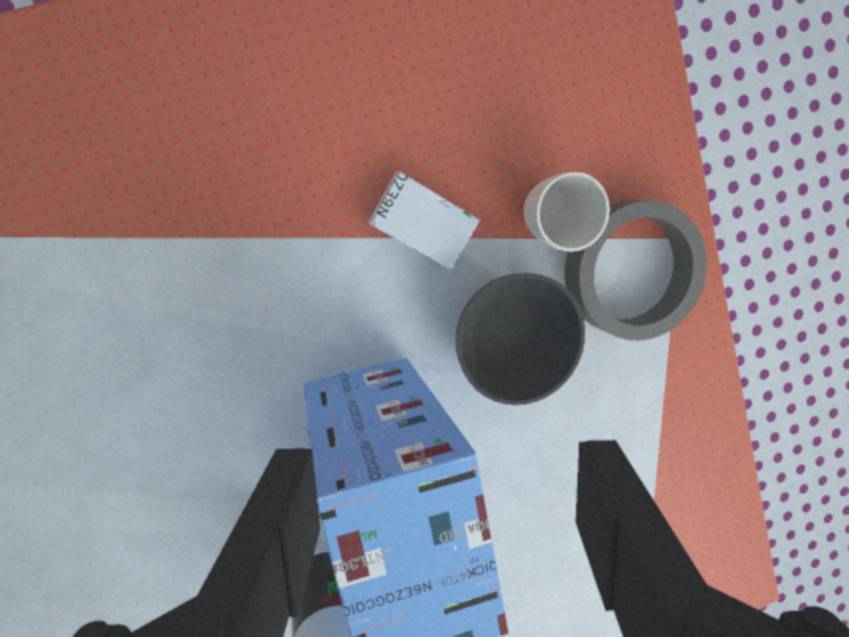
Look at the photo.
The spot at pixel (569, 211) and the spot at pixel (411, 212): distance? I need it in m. 0.113 meters
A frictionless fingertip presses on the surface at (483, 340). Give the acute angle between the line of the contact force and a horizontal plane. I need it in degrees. 89°
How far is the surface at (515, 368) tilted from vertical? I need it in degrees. 45°
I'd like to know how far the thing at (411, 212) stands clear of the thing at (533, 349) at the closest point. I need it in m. 0.022 meters
